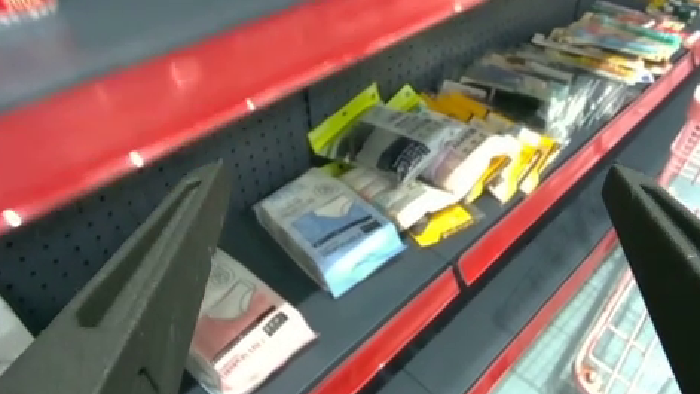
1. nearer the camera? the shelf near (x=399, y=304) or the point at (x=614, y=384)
shelf near (x=399, y=304)
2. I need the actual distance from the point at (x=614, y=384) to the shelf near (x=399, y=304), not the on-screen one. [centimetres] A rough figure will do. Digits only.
69
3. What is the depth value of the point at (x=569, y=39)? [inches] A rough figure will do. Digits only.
40
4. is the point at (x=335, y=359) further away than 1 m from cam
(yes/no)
no
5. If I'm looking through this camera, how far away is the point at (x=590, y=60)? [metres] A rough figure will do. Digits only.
0.96
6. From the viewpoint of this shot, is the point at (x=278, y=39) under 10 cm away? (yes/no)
no
